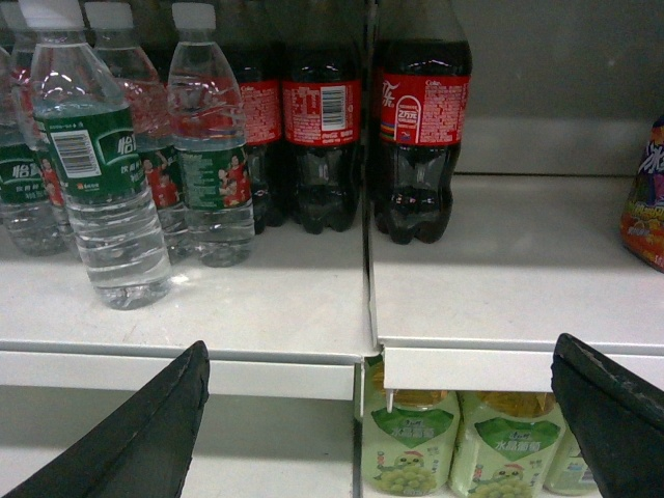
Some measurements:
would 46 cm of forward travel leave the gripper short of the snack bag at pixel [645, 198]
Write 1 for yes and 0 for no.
0
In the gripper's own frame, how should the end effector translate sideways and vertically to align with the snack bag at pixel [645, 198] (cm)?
Right: 27.4 cm and down: 7.4 cm
